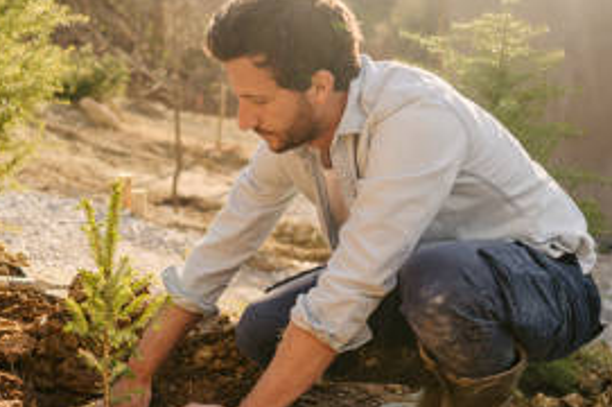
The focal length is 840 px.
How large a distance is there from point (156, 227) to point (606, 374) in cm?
514

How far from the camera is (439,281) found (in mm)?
2343

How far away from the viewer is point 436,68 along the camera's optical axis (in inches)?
256

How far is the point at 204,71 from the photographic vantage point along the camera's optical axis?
1865cm

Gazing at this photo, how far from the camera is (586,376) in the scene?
3564 millimetres

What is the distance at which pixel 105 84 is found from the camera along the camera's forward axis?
13.9 meters

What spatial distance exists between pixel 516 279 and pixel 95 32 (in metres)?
16.2

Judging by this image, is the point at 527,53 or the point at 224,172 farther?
the point at 224,172

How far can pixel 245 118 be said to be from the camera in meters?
2.34

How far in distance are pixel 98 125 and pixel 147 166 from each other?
225 centimetres

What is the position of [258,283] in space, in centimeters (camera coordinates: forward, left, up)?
(667, 38, -63)

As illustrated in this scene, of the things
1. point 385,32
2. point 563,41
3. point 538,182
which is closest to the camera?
point 538,182

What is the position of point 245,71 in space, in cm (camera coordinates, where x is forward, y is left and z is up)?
(228, 17, 36)

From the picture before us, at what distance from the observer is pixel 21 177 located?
29.9 ft

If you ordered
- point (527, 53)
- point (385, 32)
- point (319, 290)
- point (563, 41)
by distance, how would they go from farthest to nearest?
1. point (385, 32)
2. point (563, 41)
3. point (527, 53)
4. point (319, 290)

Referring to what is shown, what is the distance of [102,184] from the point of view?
9637 mm

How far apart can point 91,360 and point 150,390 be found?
45cm

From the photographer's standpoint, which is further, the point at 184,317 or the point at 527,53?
the point at 527,53

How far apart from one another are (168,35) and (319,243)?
11223 millimetres

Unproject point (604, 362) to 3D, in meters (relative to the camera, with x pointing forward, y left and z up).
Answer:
(3.73, -1.27, -0.68)

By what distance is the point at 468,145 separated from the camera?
7.97ft

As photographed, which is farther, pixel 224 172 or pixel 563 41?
pixel 224 172

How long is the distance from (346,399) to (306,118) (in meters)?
1.21
